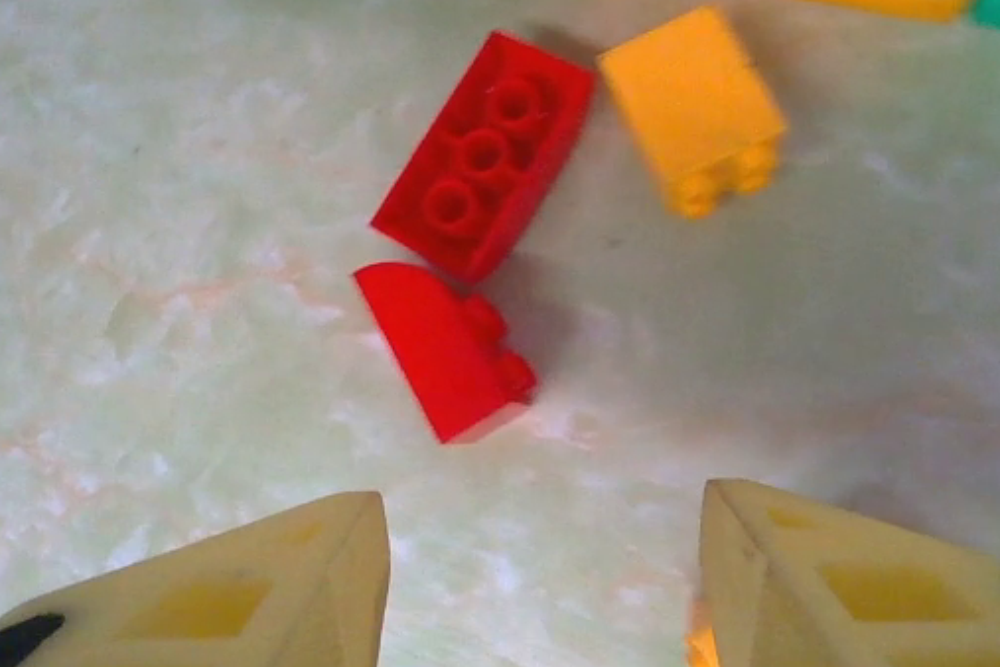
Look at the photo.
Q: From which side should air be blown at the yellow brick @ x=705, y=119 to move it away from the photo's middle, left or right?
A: Left.
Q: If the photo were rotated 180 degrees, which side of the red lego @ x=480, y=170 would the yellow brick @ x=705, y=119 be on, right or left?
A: Left.
